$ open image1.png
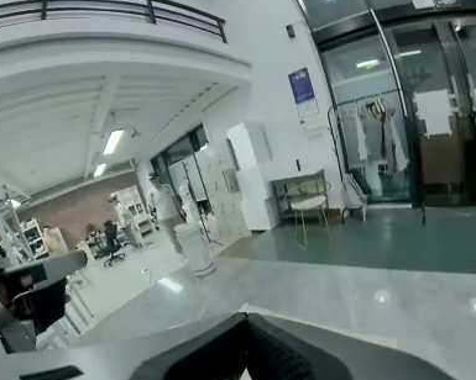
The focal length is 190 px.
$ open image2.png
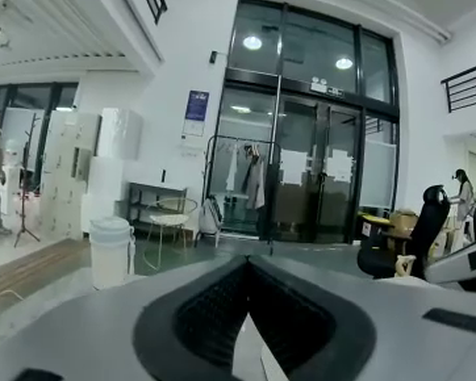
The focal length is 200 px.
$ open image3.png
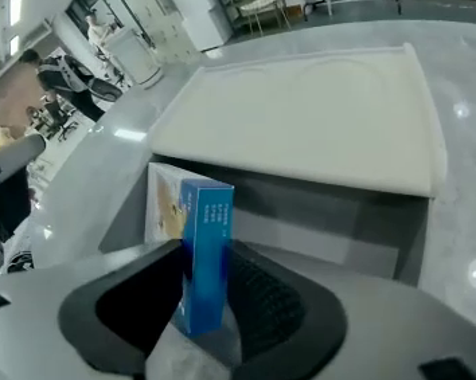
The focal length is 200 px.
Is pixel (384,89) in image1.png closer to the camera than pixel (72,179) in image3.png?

no

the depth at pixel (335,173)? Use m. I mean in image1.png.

2.32 m

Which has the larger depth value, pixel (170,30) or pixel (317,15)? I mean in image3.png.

pixel (170,30)

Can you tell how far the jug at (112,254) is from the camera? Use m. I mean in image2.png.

0.38 m

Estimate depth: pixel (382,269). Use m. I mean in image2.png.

1.26 m

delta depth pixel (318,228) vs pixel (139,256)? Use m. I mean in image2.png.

1.11 m

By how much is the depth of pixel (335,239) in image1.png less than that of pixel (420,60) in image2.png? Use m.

0.77 m

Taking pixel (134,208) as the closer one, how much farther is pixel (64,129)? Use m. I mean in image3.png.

3.47 m

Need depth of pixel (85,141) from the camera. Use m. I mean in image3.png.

0.47 m

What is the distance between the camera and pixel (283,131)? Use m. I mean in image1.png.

2.65 m

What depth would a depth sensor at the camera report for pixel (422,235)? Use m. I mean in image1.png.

1.35 m

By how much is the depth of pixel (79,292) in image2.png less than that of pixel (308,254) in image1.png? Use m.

1.38 m

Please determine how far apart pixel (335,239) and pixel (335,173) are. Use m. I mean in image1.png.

0.93 m

